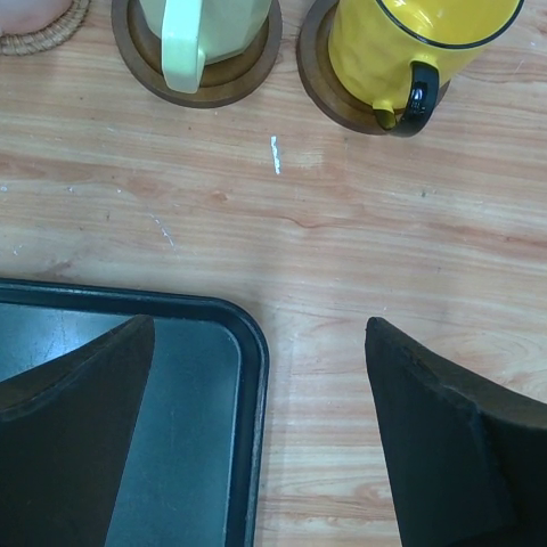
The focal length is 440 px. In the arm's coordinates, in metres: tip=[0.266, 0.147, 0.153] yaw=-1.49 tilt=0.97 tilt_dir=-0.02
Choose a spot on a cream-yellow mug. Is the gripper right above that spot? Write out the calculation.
Cream-yellow mug: at (396, 50)
Where the gripper would land: (238, 323)
Offset right in the picture ≈ 0.077 m
Offset up in the picture ≈ 0.141 m
Picture right, in the arm's axes = (cos(yaw), sin(yaw)) = (cos(-1.49), sin(-1.49)) = (0.081, -0.997)
Picture up, in the arm's axes = (-sin(yaw), cos(yaw)) = (0.997, 0.081)
Move = offset right × picture right + offset up × picture up = 0.077 × (0.081, -0.997) + 0.141 × (0.997, 0.081) = (0.147, -0.065) m
Target = tip + move = (0.266, 0.147) + (0.147, -0.065) = (0.413, 0.082) m
Length of the move = √(0.147² + (-0.065)²) = 0.161 m
Lined up (within 0.02 m)? 0.161 ≥ 0.02, so no
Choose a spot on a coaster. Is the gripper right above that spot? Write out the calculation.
Coaster: at (41, 40)
Where the gripper would land: (238, 323)
Offset right in the picture ≈ -0.124 m
Offset up in the picture ≈ 0.175 m
Picture right, in the arm's axes = (cos(yaw), sin(yaw)) = (cos(-1.49), sin(-1.49)) = (0.081, -0.997)
Picture up, in the arm's axes = (-sin(yaw), cos(yaw)) = (0.997, 0.081)
Move = offset right × picture right + offset up × picture up = -0.124 × (0.081, -0.997) + 0.175 × (0.997, 0.081) = (0.164, 0.138) m
Target = tip + move = (0.266, 0.147) + (0.164, 0.138) = (0.430, 0.285) m
Length of the move = √(0.164² + 0.138²) = 0.214 m
Lined up (within 0.02 m)? 0.214 ≥ 0.02, so no
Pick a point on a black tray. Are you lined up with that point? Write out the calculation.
Black tray: at (187, 495)
Where the gripper would land: (238, 323)
Offset right in the picture ≈ -0.029 m
Offset up in the picture ≈ -0.107 m
Picture right, in the arm's axes = (cos(yaw), sin(yaw)) = (cos(-1.49), sin(-1.49)) = (0.081, -0.997)
Picture up, in the arm's axes = (-sin(yaw), cos(yaw)) = (0.997, 0.081)
Move = offset right × picture right + offset up × picture up = -0.029 × (0.081, -0.997) + (-0.107) × (0.997, 0.081) = (-0.109, 0.020) m
Target = tip + move = (0.266, 0.147) + (-0.109, 0.020) = (0.157, 0.167) m
Length of the move = √((-0.109)² + 0.020²) = 0.111 m
Lined up (within 0.02 m)? 0.111 ≥ 0.02, so no
